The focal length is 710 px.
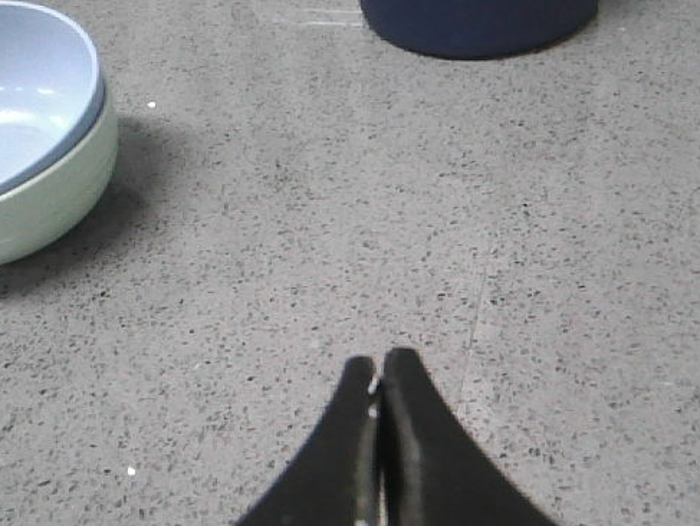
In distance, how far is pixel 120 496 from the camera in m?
0.258

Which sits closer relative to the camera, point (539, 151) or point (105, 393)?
point (105, 393)

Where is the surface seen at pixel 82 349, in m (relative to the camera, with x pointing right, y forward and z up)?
(-0.111, 0.304, -0.036)

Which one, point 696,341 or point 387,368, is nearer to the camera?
point 387,368

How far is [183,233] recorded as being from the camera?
1.131 ft

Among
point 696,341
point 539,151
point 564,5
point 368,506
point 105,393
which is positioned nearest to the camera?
point 368,506

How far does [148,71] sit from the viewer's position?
1.488 ft

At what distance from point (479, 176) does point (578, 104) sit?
0.262ft

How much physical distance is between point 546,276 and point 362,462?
231 millimetres

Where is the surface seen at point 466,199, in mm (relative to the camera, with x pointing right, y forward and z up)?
(56, 336, 31)

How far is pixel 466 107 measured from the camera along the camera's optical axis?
0.386 meters

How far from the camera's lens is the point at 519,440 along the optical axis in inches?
9.88

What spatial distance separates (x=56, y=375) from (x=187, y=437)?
67 millimetres

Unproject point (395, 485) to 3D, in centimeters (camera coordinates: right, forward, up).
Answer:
(0.6, 9.0, -2.7)

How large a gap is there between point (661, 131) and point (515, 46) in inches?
4.04

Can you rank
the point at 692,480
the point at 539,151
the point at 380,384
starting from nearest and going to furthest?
the point at 380,384
the point at 692,480
the point at 539,151

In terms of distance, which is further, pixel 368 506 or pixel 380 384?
pixel 380 384

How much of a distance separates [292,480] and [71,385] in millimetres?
239

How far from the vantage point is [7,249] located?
12.22 inches

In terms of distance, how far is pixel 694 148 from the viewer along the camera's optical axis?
341mm

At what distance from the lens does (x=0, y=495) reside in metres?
0.264

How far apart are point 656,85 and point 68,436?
1.095 ft

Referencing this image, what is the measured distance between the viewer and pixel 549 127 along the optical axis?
14.41 inches
